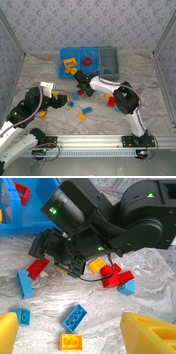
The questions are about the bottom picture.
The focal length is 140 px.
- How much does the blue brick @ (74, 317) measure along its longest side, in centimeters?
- About 6.7 cm, I think.
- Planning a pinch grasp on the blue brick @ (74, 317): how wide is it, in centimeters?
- 3.1 cm, roughly.
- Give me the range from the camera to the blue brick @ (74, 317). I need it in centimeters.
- 35.0 cm or so.
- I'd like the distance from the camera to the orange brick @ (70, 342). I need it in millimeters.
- The orange brick @ (70, 342) sits about 313 mm away.
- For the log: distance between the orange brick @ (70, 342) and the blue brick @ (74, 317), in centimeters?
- Roughly 5.7 cm in a straight line.
